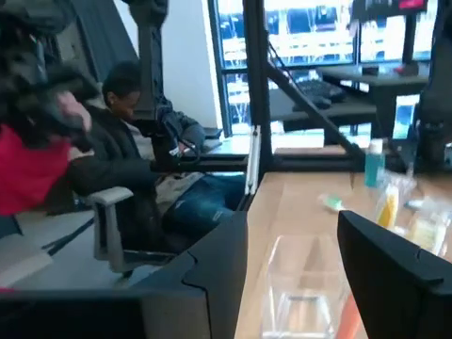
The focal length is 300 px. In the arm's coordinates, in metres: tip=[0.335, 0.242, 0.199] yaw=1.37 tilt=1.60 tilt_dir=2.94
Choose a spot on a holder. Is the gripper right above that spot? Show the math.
Holder: pixel (298, 277)
Where the gripper would land: below the picture
Error right in the picture ≈ 0.008 m
Error up in the picture ≈ 0.216 m
Picture right, in the arm's axes = (cos(yaw), sin(yaw)) = (cos(1.37), sin(1.37)) = (0.199, 0.980)
Picture up, in the arm's axes = (-sin(yaw), cos(yaw)) = (-0.980, 0.199)
Move = error right × picture right + error up × picture up = 0.008 × (0.199, 0.980) + 0.216 × (-0.980, 0.199) = (-0.210, 0.051) m
New position = tip + move = (0.335, 0.242) + (-0.210, 0.051) = (0.125, 0.293) m
Length of the move = √((-0.210)² + 0.051²) = 0.216 m
Lined up (within 0.02 m)? 0.216 ≥ 0.02, so no
